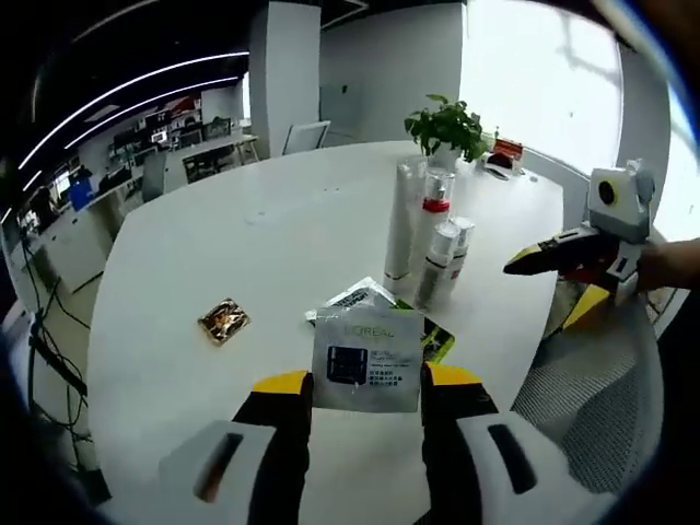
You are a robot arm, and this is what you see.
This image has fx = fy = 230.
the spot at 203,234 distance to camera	452 mm
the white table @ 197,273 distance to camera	348 mm
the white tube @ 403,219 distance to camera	251 mm
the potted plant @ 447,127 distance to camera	793 mm
